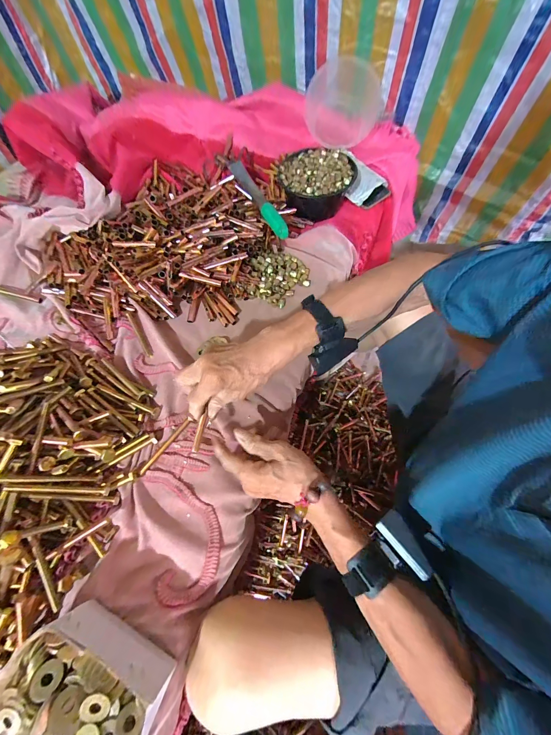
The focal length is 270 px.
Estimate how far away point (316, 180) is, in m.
0.57
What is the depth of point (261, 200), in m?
0.56
